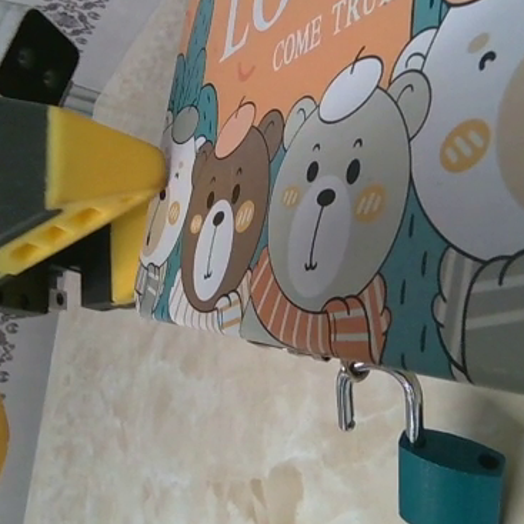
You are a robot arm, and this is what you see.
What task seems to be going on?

Handling a box with a lock

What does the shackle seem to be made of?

Shiny metal

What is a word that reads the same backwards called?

It is called a palindrome.

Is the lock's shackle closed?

No, the shackle is open.

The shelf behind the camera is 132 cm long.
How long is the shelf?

132 cm

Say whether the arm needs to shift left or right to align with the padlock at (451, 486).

That's right.

